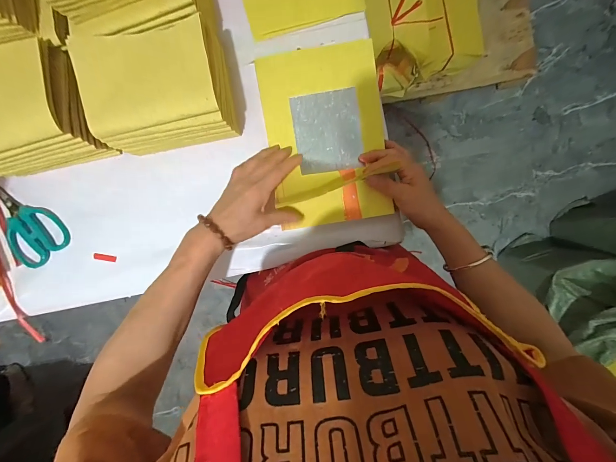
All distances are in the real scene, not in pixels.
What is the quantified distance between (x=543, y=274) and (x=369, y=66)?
116.6 centimetres

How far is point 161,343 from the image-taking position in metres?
0.30

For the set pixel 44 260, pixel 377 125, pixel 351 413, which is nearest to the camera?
pixel 351 413

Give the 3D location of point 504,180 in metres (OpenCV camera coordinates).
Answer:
(0.882, -0.226, 1.291)

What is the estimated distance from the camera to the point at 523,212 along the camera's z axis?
1.30 meters

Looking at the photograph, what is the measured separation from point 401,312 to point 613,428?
12.7 cm

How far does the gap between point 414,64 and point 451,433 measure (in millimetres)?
966

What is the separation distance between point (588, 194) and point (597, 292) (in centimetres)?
61.5

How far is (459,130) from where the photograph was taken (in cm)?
129.9

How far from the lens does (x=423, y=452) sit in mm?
127

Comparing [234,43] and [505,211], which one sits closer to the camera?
[234,43]

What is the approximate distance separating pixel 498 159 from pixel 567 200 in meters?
0.41

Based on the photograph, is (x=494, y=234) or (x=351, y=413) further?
(x=494, y=234)

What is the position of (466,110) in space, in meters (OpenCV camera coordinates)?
(0.702, -0.535, 1.279)

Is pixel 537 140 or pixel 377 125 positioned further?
pixel 537 140

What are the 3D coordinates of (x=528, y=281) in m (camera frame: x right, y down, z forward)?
(0.893, 0.204, 1.164)

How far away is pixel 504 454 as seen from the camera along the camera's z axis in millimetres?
124

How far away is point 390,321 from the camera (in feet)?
0.64

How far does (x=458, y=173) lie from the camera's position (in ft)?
4.35

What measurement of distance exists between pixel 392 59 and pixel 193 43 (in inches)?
31.57

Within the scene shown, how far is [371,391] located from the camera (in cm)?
15.8

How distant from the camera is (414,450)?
12.8 centimetres

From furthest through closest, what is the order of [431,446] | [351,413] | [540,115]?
1. [540,115]
2. [351,413]
3. [431,446]
